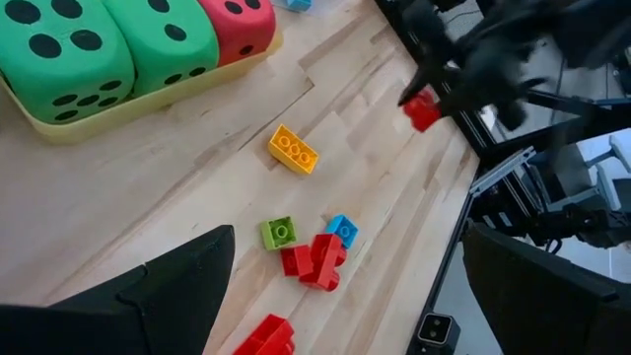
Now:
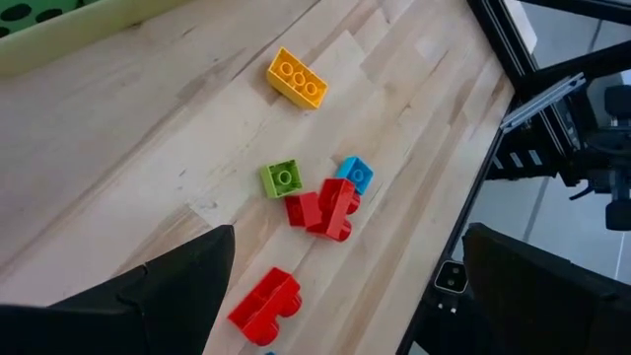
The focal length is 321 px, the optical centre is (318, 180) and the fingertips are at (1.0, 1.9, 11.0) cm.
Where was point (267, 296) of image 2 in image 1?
[264, 339]
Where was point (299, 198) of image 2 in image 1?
[293, 250]
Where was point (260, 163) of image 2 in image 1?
[261, 219]
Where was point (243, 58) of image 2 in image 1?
[249, 132]
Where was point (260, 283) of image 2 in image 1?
[258, 328]
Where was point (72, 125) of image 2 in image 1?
[108, 185]
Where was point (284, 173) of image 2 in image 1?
[281, 227]
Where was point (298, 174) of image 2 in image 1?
[293, 228]
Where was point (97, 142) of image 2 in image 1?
[126, 199]
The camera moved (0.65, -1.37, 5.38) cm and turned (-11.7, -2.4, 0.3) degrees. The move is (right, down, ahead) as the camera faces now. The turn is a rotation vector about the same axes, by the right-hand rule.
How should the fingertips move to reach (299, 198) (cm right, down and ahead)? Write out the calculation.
Same point in image 1: (293, 250)
Lens distortion: small
Corrected for the turn = (293, 250) rotated by (11.7, 2.4, -0.3) degrees = (307, 183)
Parallax in y = 183 − 198 = -15 px
Pixels from centre = 183 − 180 = 3 px
Depth = (focal length × move down − pixels from centre × move ahead) ÷ parallax = (321 × (-1.37) − 3 × 5.38) ÷ (-15) = (-439.77 − 16.14) ÷ (-15) = -455.91 ÷ (-15) = 30.4 cm
Right of the camera = (x − centre x) × depth ÷ focal length = (299 − 318) × 30.4 ÷ 321 = -1.8 cm
Down from the camera = (y − centre y) × depth ÷ focal length = (198 − 180) × 30.4 ÷ 321 = 1.7 cm
Offset = (right, down, depth) − fingertips = (-1.8, 1.7, 30.4) − (1.0, 1.9, 11.0) = (-2.8, -0.2, 19.4) cm
Between the fingers? no
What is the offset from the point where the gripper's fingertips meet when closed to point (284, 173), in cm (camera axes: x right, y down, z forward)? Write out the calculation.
Same point in image 1: (281, 227)
Lens distortion: small, but there's too little parallax to triangulate reliably
Depth ≈ 31.1 cm
Right of the camera = (x − centre x) × depth ÷ focal length = (284 − 318) × 31.1 ÷ 321 = -3.3 cm
Down from the camera = (y − centre y) × depth ÷ focal length = (173 − 180) × 31.1 ÷ 321 = -0.7 cm
Offset = (right, down, depth) − fingertips = (-3.3, -0.7, 31.1) − (1.0, 1.9, 11.0) = (-4.3, -2.6, 20.1) cm
Between the fingers? no
